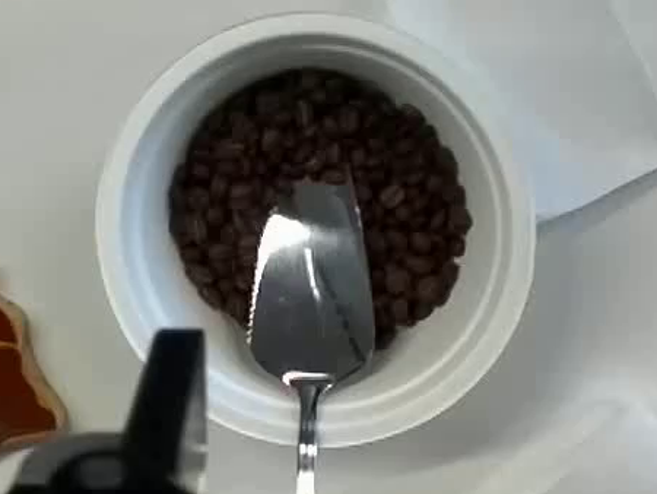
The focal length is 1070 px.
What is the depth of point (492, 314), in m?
0.376
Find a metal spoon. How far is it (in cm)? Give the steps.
Pixel: (314, 322)
Endpoints: (259, 363), (365, 363)
Apparent size = 365 - 259 = 106 px
True size ≈ 4.0 cm
Depth = focal length * true size / apparent size = 1070 * 4.0 / 106 = 40.4 cm
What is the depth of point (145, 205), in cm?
39.5
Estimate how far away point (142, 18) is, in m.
0.424
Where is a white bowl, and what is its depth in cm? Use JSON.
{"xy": [437, 358], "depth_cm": 39.0}
